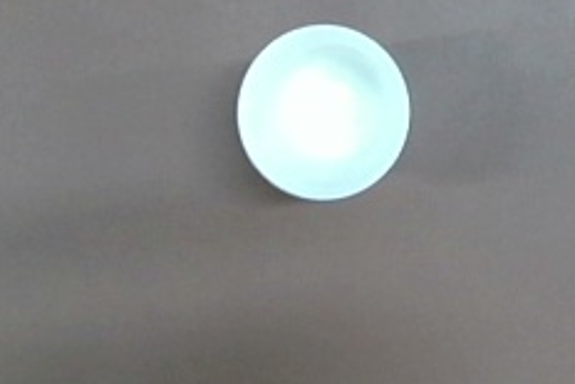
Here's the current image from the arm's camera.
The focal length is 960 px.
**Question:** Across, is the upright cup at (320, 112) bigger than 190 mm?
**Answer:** No.

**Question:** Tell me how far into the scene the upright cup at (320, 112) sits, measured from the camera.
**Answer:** About 453 mm.

